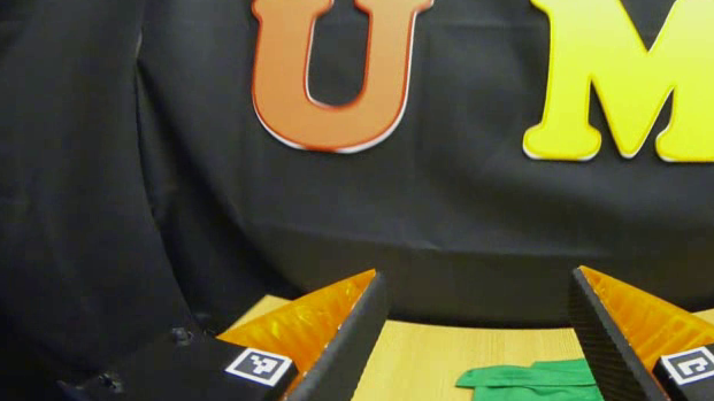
Compare the depth of the spot at [477, 283] and the spot at [584, 228]. Which is farther?
Answer:
the spot at [477, 283]
Which is farther out, the spot at [260, 286] or the spot at [527, 29]?
Answer:
the spot at [260, 286]
Looking at this photo, what's the depth of the spot at [246, 275]? Measure in meters.
Answer:
0.659 meters
When you look at this photo, can you tell me which of the two, the spot at [469, 286] or the spot at [319, 279], is positioned farther away from the camera that took it?
Answer:
the spot at [319, 279]
I want to know how far the spot at [260, 286] is from the spot at [527, 29]. Measure in meters.
Answer:
0.649 meters
Give the 3D distance separating the spot at [469, 286] and the spot at [319, 279]. Measure in meters.
Answer:
0.233 meters
